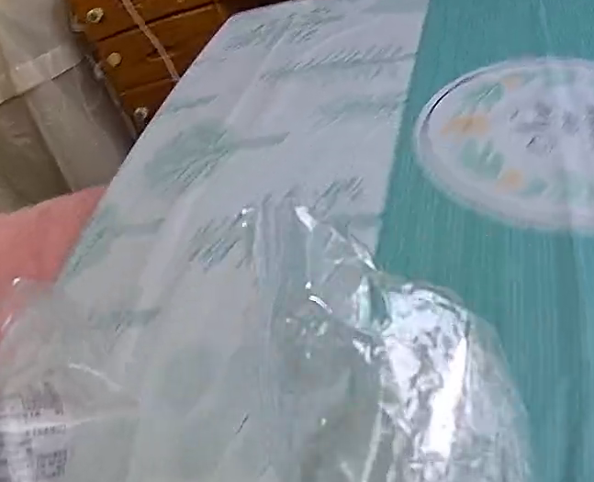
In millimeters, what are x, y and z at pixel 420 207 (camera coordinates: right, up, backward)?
(73, 21, -330)

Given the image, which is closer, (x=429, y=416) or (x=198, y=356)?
(x=429, y=416)

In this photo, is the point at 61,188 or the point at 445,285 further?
the point at 61,188

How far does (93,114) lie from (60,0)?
32.3 cm

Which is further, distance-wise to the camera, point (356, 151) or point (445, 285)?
point (356, 151)

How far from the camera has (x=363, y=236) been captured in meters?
0.326

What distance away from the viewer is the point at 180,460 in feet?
0.857

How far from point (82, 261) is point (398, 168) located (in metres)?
0.240

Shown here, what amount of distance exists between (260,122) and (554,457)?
34.4 centimetres

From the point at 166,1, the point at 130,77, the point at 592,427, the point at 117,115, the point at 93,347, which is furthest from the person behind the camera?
the point at 117,115

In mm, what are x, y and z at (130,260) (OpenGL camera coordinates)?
(-117, -9, -385)

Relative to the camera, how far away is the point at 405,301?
0.101 m

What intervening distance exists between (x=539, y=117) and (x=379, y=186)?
0.414 feet

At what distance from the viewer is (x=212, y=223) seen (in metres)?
0.381

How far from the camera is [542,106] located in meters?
0.373

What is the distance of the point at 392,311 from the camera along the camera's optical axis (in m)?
0.100

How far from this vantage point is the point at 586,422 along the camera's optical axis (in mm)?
209

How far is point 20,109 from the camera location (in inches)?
50.76

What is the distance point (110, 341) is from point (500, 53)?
1.225 feet

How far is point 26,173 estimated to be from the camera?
144.7 centimetres

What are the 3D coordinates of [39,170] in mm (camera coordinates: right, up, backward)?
(-709, 224, -1429)

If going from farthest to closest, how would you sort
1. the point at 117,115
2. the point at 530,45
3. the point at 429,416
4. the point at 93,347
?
1. the point at 117,115
2. the point at 530,45
3. the point at 93,347
4. the point at 429,416

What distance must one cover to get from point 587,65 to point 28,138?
1337mm
